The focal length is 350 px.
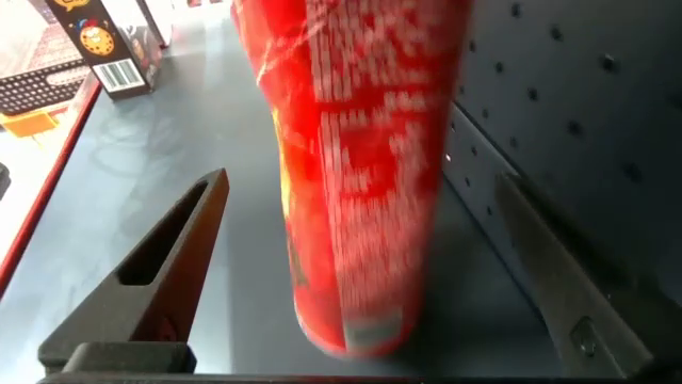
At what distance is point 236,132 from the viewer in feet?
1.046

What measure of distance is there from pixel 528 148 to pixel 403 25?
11.7cm

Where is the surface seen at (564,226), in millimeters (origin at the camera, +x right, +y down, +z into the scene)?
(60, 10, 92)

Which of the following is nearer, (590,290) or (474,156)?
(590,290)

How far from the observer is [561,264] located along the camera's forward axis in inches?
3.38

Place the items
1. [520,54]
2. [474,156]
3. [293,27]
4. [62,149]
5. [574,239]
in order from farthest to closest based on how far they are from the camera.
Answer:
[62,149]
[474,156]
[520,54]
[574,239]
[293,27]

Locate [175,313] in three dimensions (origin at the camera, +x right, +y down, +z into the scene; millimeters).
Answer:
(-38, 29, 81)

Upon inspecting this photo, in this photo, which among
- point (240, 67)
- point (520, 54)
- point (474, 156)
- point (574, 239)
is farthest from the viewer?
point (240, 67)

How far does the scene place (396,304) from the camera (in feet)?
0.435

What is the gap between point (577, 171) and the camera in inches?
5.06

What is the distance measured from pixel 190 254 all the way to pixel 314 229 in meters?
0.035

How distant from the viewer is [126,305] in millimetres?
70

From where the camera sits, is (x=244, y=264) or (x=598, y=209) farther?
(x=244, y=264)

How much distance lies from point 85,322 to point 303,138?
2.27 inches

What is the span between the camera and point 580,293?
0.258 ft

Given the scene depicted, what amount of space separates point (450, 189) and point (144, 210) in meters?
0.226

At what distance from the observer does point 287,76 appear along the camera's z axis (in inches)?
2.87

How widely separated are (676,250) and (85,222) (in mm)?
321

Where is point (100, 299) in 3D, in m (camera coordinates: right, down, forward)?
(-0.049, 0.023, 0.071)

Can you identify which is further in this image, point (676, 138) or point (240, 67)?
point (240, 67)

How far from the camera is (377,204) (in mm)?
93

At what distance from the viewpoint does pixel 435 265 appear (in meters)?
0.213

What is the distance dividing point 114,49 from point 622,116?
0.392m
